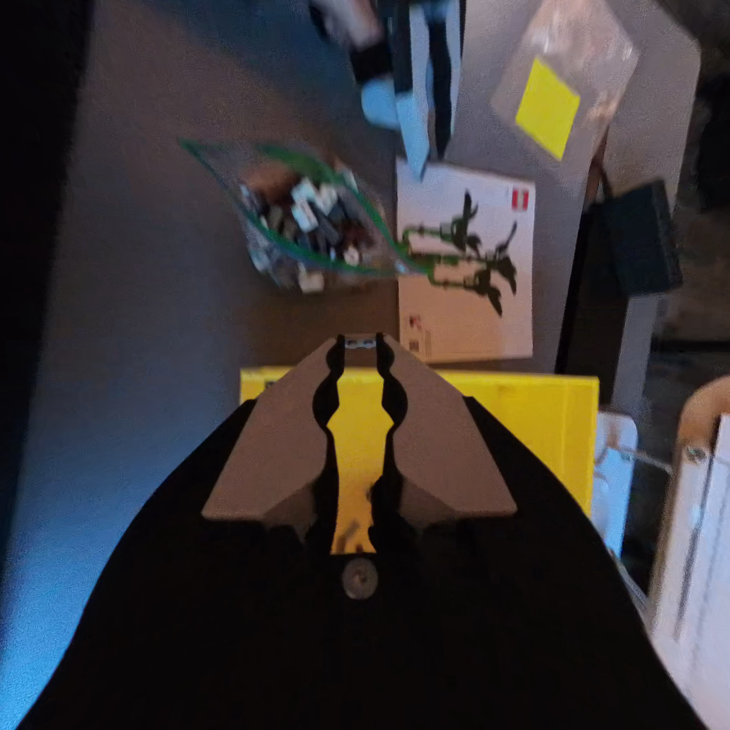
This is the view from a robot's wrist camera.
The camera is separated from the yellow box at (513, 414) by 34.0 cm.
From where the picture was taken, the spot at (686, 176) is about 157.2 cm away.
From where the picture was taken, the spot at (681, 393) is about 167.3 cm away.
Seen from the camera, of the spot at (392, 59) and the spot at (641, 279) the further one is the spot at (641, 279).
